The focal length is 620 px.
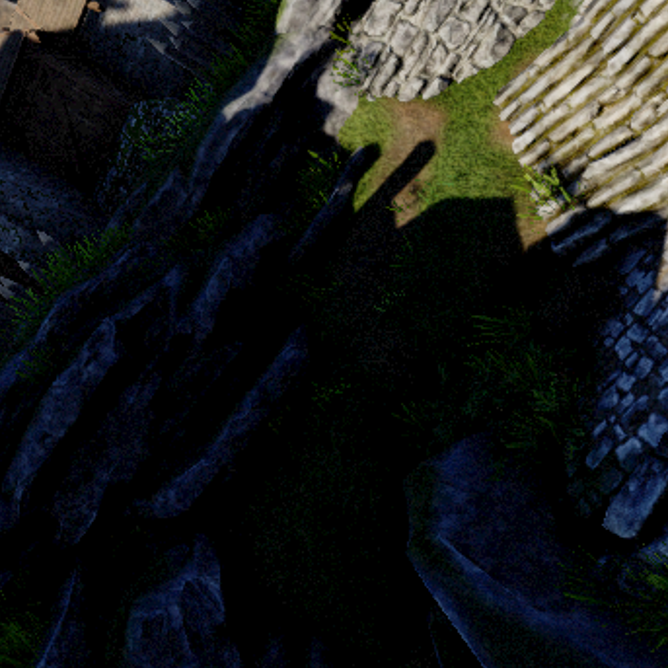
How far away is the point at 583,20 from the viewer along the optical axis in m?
9.84

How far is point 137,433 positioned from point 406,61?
8.22 m

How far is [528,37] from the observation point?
37.2 ft

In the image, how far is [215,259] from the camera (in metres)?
10.6

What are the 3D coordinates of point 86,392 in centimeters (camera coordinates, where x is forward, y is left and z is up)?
(854, 359, -84)

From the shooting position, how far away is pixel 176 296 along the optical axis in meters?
9.97

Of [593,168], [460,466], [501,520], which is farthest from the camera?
[593,168]

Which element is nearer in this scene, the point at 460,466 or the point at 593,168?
the point at 460,466

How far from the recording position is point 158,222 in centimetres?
1168

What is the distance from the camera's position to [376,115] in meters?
12.1

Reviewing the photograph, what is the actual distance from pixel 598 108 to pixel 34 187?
566 inches

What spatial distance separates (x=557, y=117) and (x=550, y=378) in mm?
4191

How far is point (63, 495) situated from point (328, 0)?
9815 millimetres

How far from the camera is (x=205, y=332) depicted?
993 centimetres

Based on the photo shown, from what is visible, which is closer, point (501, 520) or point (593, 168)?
point (501, 520)

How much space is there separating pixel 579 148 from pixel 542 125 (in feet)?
2.57

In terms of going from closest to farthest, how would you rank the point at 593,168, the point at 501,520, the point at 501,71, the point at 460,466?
the point at 501,520 < the point at 460,466 < the point at 593,168 < the point at 501,71

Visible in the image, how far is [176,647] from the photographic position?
7.23 metres

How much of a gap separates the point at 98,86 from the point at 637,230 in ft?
49.2

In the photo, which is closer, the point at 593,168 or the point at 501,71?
the point at 593,168

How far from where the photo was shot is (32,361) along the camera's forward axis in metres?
9.34

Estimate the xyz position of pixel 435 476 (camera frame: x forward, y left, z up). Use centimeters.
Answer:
(761, -109, -163)

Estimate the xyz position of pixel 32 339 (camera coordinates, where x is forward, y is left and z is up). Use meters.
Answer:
(9.64, 5.03, -0.09)
